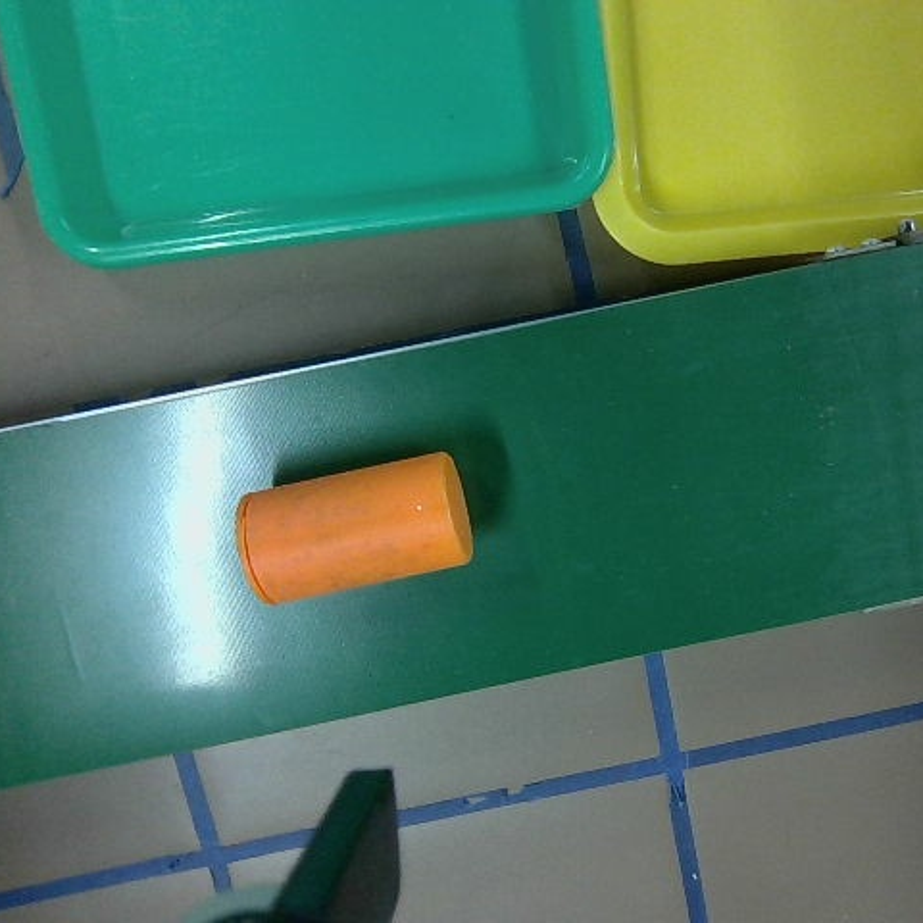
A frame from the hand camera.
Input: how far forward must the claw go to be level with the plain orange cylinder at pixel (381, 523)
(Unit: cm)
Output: 17.9 cm ahead.
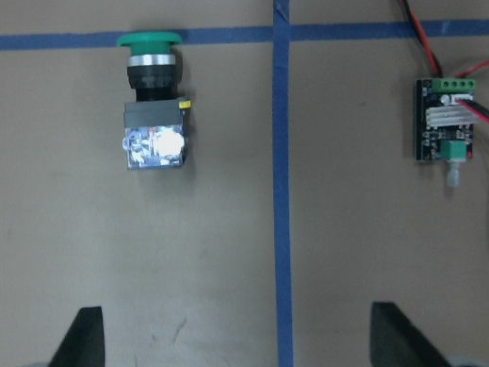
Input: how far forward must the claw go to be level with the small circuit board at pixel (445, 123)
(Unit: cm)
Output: 10.9 cm ahead.
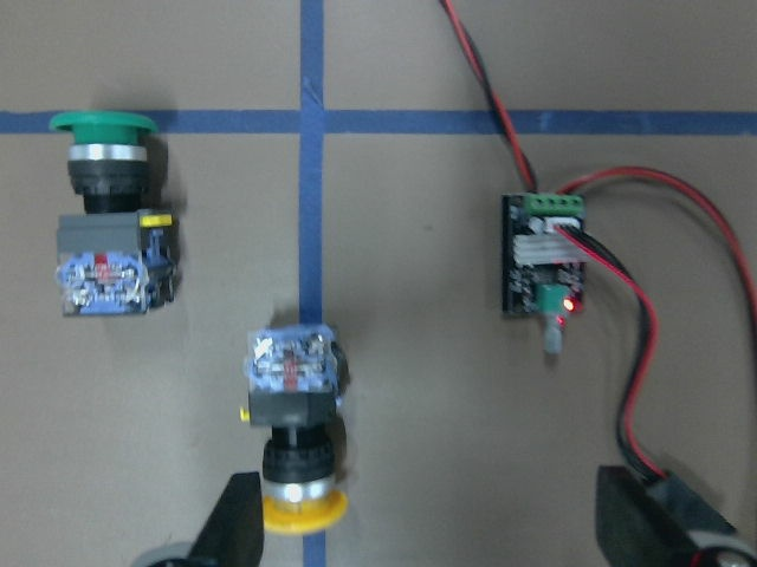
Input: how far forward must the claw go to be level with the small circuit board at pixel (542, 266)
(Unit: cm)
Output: 7.7 cm ahead.
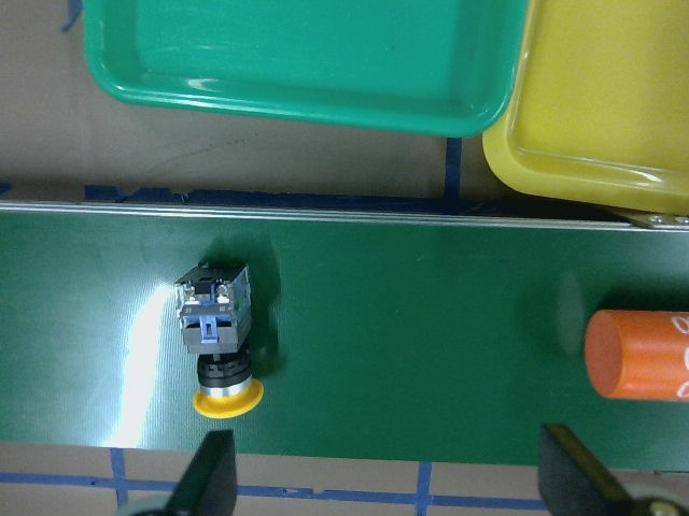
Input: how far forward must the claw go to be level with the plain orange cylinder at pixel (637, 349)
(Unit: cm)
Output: 9.4 cm ahead.
